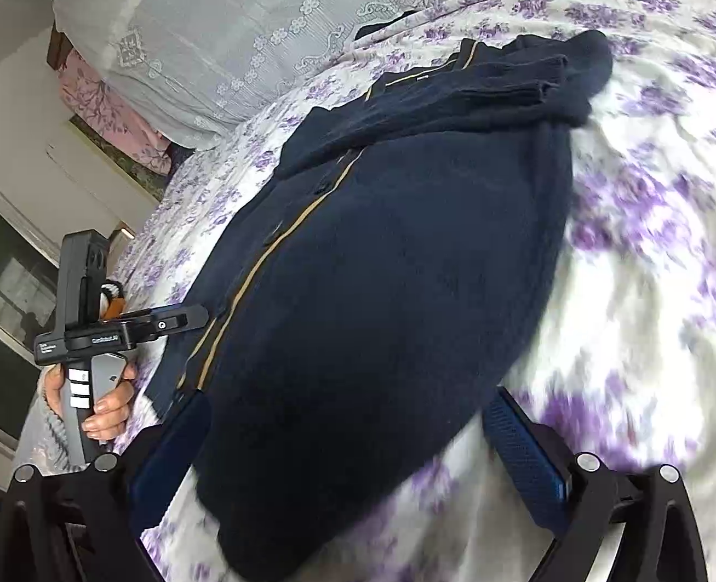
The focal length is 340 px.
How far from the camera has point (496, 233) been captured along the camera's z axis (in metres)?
0.127

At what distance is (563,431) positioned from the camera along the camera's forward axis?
7.9cm

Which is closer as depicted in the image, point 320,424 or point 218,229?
point 320,424

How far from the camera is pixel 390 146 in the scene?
0.226 m

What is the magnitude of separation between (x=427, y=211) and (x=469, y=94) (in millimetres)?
98

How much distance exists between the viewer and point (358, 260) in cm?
16.0

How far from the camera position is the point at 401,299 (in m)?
0.135

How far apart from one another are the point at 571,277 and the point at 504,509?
8.0 centimetres

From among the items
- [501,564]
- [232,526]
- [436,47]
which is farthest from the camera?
[436,47]

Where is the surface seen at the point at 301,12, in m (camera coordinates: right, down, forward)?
(-0.127, -0.659, 0.586)

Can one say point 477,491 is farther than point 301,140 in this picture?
No

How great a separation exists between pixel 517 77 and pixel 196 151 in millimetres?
1277

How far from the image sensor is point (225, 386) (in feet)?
0.522

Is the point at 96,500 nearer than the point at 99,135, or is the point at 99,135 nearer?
the point at 96,500

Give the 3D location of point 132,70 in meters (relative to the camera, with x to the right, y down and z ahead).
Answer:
(-0.776, -0.773, 0.786)

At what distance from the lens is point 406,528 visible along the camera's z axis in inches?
3.55

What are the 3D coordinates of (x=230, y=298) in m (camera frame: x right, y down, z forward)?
(-0.083, 0.005, 0.211)

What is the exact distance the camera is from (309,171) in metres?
0.307

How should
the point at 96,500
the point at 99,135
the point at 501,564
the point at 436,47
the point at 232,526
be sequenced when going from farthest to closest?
the point at 99,135, the point at 436,47, the point at 232,526, the point at 501,564, the point at 96,500

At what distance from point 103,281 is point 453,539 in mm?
335

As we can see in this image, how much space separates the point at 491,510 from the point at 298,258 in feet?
0.491

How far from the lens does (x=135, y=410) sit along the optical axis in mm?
266

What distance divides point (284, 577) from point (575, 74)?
304 millimetres
